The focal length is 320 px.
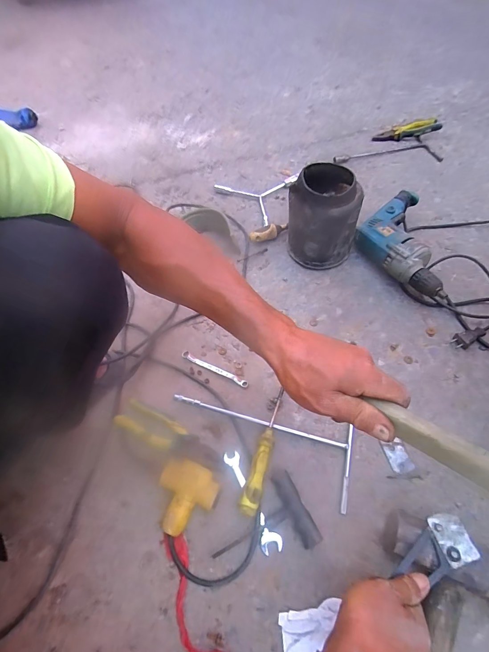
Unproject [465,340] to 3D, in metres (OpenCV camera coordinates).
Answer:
(0.389, 0.025, 0.560)

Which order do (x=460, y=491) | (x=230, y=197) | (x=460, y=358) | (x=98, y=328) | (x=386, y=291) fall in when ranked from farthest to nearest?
(x=230, y=197), (x=386, y=291), (x=460, y=358), (x=460, y=491), (x=98, y=328)

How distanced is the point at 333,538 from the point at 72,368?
1.291ft

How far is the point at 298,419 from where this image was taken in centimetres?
51.9

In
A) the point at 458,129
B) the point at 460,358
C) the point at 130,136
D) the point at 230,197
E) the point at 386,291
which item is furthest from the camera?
the point at 130,136

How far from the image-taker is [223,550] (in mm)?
412

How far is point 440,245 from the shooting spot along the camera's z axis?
718 mm

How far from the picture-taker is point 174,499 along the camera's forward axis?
43.1 centimetres

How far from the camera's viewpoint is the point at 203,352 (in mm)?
610

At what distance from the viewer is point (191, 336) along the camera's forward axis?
0.631 m

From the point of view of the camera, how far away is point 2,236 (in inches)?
9.22

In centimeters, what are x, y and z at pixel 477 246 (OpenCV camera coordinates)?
(52.3, -17.9, 71.3)

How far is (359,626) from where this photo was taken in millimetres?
287

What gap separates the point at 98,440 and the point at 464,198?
994 millimetres

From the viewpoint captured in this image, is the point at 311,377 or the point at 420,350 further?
the point at 420,350

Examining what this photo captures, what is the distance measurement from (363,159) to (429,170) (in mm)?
180

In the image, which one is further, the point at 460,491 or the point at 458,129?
the point at 458,129

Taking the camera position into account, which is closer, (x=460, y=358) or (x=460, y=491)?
(x=460, y=491)

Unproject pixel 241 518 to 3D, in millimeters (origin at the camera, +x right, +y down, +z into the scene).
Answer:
(-4, 262, 433)

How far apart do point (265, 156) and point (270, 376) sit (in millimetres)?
786

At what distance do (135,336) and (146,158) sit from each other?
0.836 meters

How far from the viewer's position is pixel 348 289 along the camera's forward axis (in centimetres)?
66.5

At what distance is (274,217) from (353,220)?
0.922ft
